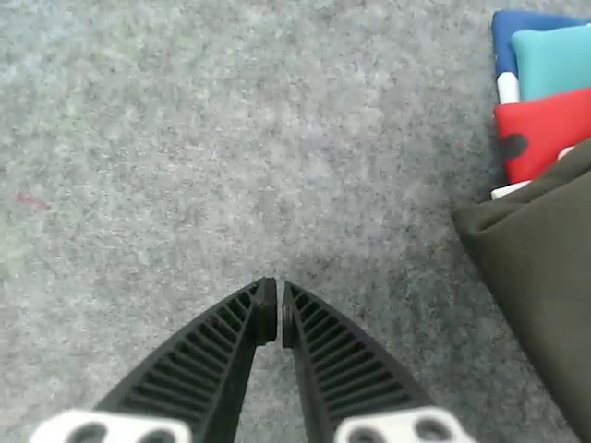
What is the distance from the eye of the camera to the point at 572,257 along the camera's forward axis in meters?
0.106

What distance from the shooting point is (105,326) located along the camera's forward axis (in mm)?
148

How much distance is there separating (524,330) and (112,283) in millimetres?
135

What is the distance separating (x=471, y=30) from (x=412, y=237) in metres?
0.104

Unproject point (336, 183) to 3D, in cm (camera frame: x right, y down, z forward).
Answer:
(1.3, -1.6, 16.8)

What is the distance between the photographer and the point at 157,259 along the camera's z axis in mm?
155

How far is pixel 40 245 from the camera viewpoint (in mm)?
154

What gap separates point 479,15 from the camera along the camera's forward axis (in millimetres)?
194

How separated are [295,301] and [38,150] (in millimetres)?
122

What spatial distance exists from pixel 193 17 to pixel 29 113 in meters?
0.080

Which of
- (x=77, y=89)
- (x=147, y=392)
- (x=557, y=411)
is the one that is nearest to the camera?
(x=147, y=392)

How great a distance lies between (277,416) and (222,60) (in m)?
0.144

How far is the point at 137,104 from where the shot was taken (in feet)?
0.565

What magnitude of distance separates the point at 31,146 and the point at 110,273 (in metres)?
0.062

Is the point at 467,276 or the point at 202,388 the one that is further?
the point at 467,276

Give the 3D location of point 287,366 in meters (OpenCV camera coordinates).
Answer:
(-0.006, 0.051, 0.147)

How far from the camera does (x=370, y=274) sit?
158 millimetres

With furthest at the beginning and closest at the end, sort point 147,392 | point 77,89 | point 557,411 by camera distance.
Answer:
point 77,89 → point 557,411 → point 147,392

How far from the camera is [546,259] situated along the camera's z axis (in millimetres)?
108

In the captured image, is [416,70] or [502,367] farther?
[416,70]

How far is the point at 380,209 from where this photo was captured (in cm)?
16.6

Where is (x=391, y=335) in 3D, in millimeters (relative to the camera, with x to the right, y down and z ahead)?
(32, 41, 153)
